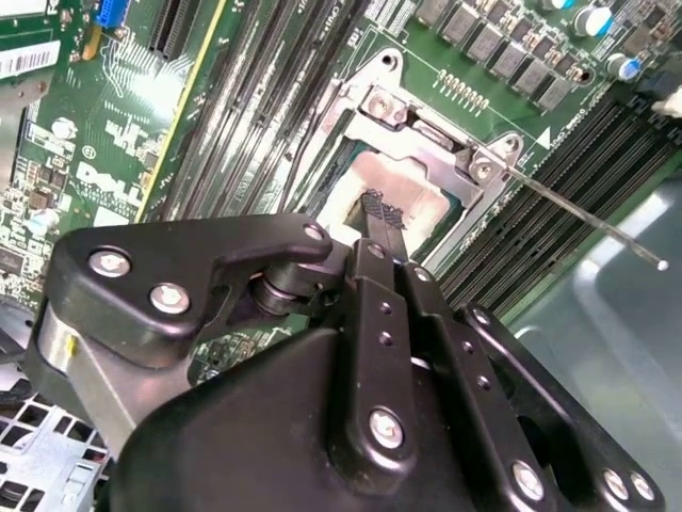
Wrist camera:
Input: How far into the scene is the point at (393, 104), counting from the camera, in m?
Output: approximately 0.148 m
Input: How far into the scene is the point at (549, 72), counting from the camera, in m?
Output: approximately 0.141 m
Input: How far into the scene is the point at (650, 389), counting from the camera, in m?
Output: approximately 0.140 m
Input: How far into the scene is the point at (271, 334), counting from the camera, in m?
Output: approximately 0.216 m
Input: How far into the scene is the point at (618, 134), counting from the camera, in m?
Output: approximately 0.154 m
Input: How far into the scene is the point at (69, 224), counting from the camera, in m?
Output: approximately 0.183 m
